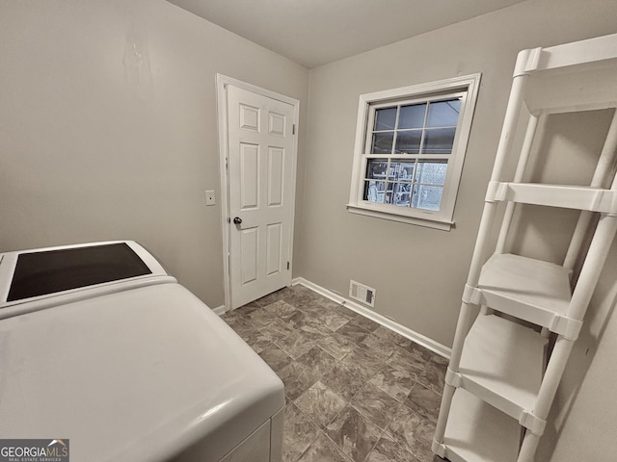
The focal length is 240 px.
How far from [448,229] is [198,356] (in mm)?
1771

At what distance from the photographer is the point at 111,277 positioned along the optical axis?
896mm

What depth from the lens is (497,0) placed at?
1.32 m

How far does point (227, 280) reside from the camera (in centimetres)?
222

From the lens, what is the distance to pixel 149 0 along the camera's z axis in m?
1.45

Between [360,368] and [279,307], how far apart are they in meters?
1.01

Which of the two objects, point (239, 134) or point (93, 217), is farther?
point (239, 134)

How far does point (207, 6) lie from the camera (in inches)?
60.5

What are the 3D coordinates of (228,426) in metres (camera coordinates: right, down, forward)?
(-0.16, 0.38, 0.46)

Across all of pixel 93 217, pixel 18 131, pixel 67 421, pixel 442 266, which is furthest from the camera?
pixel 442 266

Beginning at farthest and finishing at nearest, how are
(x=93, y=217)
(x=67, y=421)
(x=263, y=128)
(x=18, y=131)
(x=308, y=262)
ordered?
(x=308, y=262) → (x=263, y=128) → (x=93, y=217) → (x=18, y=131) → (x=67, y=421)

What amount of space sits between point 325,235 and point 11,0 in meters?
2.44

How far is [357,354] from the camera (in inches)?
71.8

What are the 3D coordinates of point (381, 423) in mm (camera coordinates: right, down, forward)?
(409, 1082, 1332)

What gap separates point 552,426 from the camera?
982mm

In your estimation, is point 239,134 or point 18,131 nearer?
point 18,131

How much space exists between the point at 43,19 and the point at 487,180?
2619 mm

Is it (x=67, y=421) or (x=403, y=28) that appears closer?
(x=67, y=421)

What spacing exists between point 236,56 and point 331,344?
243 cm

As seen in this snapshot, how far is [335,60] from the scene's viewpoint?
2.18 metres

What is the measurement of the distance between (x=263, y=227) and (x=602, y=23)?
2468mm

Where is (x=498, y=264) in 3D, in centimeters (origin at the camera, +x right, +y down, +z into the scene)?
(102, 18, 127)

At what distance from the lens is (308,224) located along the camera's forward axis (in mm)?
2740
